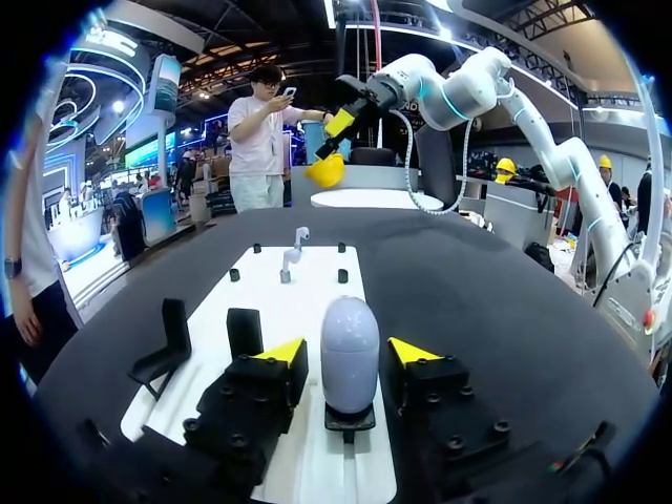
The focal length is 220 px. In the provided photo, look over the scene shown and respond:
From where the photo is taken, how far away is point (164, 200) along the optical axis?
7.323 ft

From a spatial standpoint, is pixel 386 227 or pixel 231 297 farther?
pixel 386 227

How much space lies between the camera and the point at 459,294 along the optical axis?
208mm

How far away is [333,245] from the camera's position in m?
0.347

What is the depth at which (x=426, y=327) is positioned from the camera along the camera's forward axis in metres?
0.164

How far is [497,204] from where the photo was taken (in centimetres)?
167.4

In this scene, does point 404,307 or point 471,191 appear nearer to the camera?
point 404,307

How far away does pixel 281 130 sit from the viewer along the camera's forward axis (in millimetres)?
1210

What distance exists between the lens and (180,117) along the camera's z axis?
13.184 ft

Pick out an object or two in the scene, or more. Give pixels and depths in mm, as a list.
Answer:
- black stand (349, 420): 69 mm

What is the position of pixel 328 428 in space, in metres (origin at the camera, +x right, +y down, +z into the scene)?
(-0.007, 0.067, 0.066)

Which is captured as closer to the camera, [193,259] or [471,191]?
[193,259]

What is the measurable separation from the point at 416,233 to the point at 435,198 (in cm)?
81.8

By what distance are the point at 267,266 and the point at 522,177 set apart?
7.126 feet

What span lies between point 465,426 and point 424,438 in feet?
0.045

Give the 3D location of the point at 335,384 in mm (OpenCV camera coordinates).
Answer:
(-4, 48, 73)

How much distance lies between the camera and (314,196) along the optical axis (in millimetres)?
1039

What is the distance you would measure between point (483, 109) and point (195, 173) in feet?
15.223
